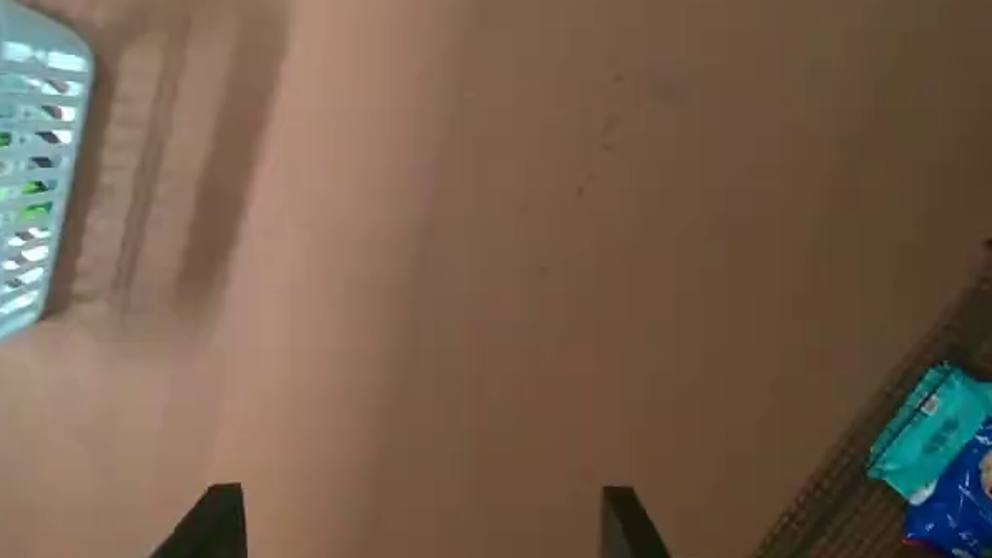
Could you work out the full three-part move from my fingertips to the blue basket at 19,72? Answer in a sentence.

27.1 centimeters to the left, 15.0 centimeters up and 26.4 centimeters forward to get there.

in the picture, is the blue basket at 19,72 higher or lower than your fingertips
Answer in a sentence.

In the picture, the blue basket at 19,72 appears higher than the fingertips.

